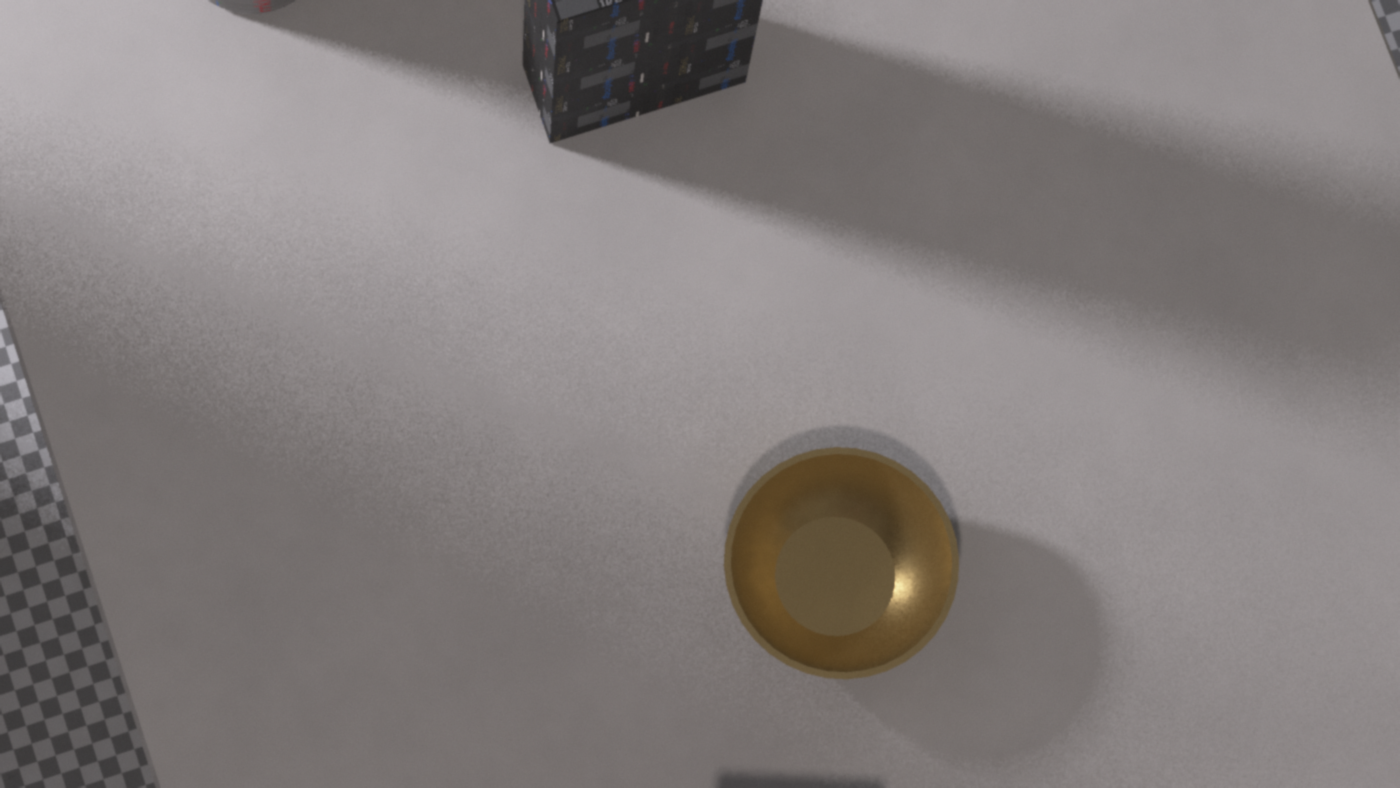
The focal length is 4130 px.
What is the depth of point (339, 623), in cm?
174.8
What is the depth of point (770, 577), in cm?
175.7
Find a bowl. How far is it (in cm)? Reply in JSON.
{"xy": [841, 563], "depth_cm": 176.1}
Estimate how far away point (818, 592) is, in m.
1.76
